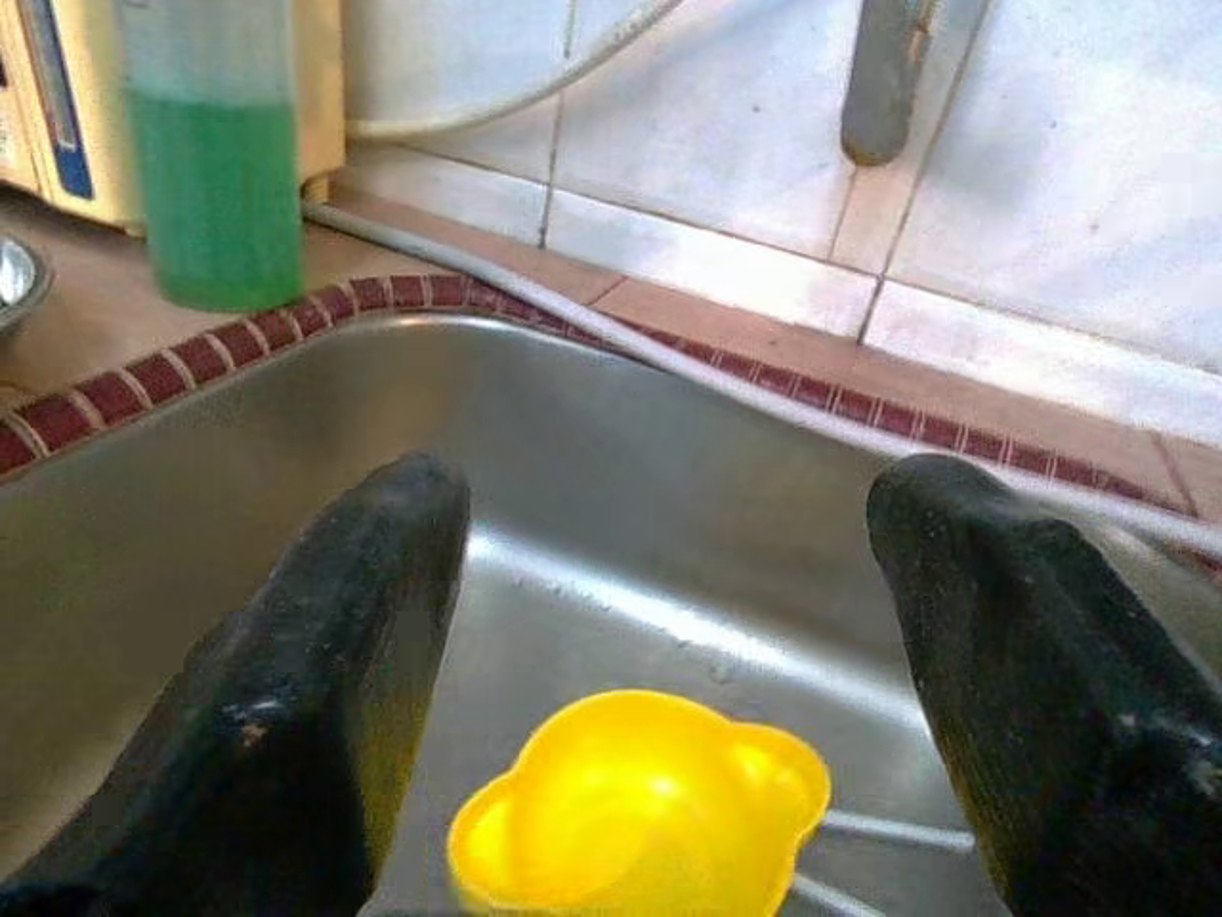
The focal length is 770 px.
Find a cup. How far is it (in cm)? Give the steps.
Position in the image: (640, 824)
Endpoints: (464, 803), (829, 803)
Span in the image = 829 - 464 = 365 px
True span ~ 13.4 cm
Depth = focal length * true span / span in the image = 770 * 13.4 / 365 = 28.3 cm
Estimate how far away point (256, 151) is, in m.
0.291
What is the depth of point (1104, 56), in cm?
32.3
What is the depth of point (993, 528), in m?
0.075
